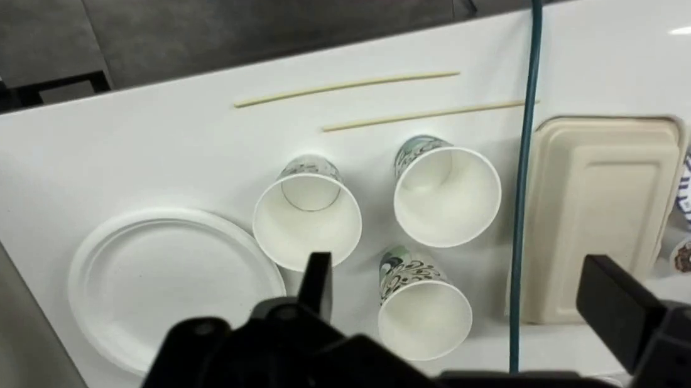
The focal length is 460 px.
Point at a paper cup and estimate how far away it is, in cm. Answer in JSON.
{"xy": [424, 313], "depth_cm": 46.3}
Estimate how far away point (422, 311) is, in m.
0.464
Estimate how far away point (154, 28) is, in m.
1.218
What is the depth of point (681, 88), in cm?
46.6
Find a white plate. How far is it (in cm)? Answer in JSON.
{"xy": [170, 266], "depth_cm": 49.9}
